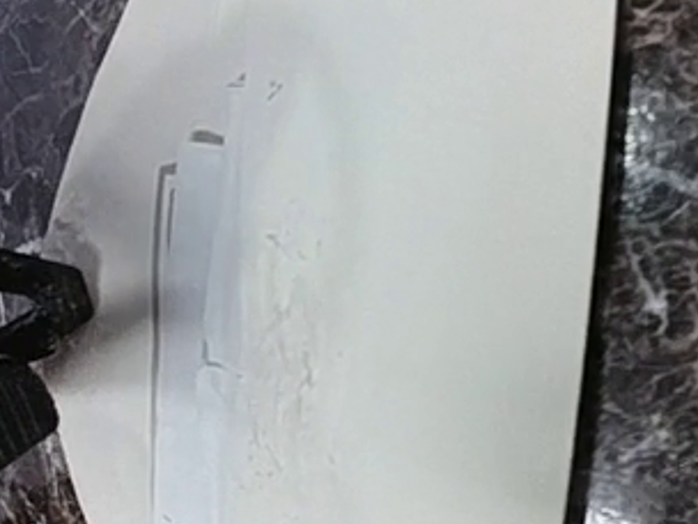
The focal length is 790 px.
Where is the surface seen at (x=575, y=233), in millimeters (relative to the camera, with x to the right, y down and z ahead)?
(34, -4, 115)

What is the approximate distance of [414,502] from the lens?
0.461 ft

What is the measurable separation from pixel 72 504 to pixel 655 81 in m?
0.25

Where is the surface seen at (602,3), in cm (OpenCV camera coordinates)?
(3.7, -3.9, 11.0)

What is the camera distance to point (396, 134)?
14.1 cm

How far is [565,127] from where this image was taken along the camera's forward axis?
4.54 inches

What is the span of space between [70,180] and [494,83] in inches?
6.71

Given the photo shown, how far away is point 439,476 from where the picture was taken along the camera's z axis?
136 millimetres

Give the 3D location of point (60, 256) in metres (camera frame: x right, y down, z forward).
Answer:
(-0.098, -0.002, 0.256)

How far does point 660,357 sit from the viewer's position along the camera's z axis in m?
0.11

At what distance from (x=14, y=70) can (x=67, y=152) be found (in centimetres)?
7.3

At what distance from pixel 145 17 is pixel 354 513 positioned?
145 mm

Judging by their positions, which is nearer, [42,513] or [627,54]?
[627,54]

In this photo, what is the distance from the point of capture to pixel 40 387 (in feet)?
0.52

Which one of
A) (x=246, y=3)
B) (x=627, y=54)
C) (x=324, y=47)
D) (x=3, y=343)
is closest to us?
(x=627, y=54)

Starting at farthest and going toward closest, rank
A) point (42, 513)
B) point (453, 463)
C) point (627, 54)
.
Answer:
point (42, 513) → point (453, 463) → point (627, 54)

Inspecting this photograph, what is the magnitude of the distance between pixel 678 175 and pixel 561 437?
0.146ft

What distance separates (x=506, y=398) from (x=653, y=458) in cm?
2.7

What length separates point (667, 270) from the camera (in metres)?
0.11

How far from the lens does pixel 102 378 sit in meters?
0.24

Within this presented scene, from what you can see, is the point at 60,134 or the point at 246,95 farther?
the point at 60,134

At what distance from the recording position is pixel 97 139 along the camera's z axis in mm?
233

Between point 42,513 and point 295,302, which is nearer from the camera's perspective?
point 295,302
